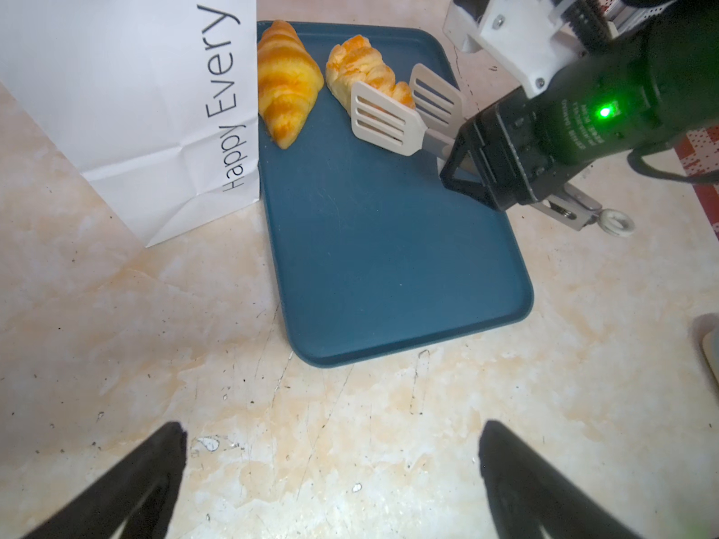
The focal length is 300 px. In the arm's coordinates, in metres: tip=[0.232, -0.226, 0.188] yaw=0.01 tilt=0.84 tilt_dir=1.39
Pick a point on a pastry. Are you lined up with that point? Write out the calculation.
Pastry: at (290, 75)
Spot straight below the gripper: (286, 408)
Error right in the picture: about -0.012 m
Error up in the picture: about 0.285 m
Picture right, in the arm's axes = (cos(yaw), sin(yaw)) = (cos(0.01), sin(0.01)) = (1.000, 0.010)
Picture up, in the arm's axes = (-sin(yaw), cos(yaw)) = (-0.010, 1.000)
Move = error right * picture right + error up * picture up = -0.012 * (1.000, 0.010) + 0.285 * (-0.010, 1.000) = (-0.015, 0.285) m
Goal = tip + move = (0.232, -0.226) + (-0.015, 0.285) = (0.217, 0.059) m
Distance to move = sqrt((-0.015)^2 + 0.285^2) = 0.285 m
Lined up (within 0.02 m)? 0.285 >= 0.02, so no
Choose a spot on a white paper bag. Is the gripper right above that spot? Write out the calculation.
White paper bag: at (131, 77)
Spot straight below the gripper: (286, 408)
Error right in the picture: about -0.091 m
Error up in the picture: about 0.144 m
Picture right, in the arm's axes = (cos(yaw), sin(yaw)) = (cos(0.01), sin(0.01)) = (1.000, 0.010)
Picture up, in the arm's axes = (-sin(yaw), cos(yaw)) = (-0.010, 1.000)
Move = error right * picture right + error up * picture up = -0.091 * (1.000, 0.010) + 0.144 * (-0.010, 1.000) = (-0.092, 0.143) m
Goal = tip + move = (0.232, -0.226) + (-0.092, 0.143) = (0.140, -0.083) m
Distance to move = sqrt((-0.092)^2 + 0.143^2) = 0.170 m
Lined up (within 0.02 m)? 0.170 >= 0.02, so no
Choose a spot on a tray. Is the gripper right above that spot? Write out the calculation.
Tray: at (402, 271)
Spot straight below the gripper: (286, 408)
Error right in the picture: about 0.113 m
Error up in the picture: about 0.119 m
Picture right, in the arm's axes = (cos(yaw), sin(yaw)) = (cos(0.01), sin(0.01)) = (1.000, 0.010)
Picture up, in the arm's axes = (-sin(yaw), cos(yaw)) = (-0.010, 1.000)
Move = error right * picture right + error up * picture up = 0.113 * (1.000, 0.010) + 0.119 * (-0.010, 1.000) = (0.112, 0.120) m
Goal = tip + move = (0.232, -0.226) + (0.112, 0.120) = (0.344, -0.106) m
Distance to move = sqrt(0.112^2 + 0.120^2) = 0.164 m
Lined up (within 0.02 m)? 0.164 >= 0.02, so no
